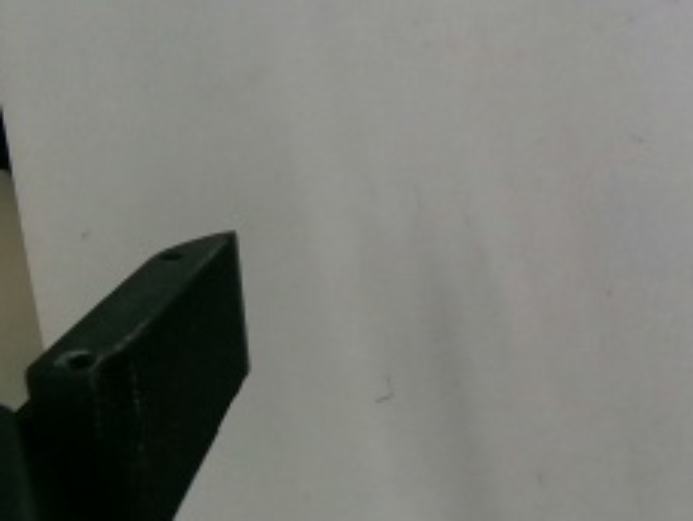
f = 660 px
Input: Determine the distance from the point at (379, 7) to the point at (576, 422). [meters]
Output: Measured in 3D, the distance from the point at (379, 7) to the point at (576, 422) is 0.149 meters.
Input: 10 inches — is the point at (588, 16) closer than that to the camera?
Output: yes
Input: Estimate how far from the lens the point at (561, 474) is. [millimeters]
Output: The distance from the camera to the point at (561, 474) is 194 millimeters.
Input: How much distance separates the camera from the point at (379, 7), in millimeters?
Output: Relative to the camera, the point at (379, 7) sits at a depth of 219 millimeters.
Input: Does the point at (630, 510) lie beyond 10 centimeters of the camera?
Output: yes
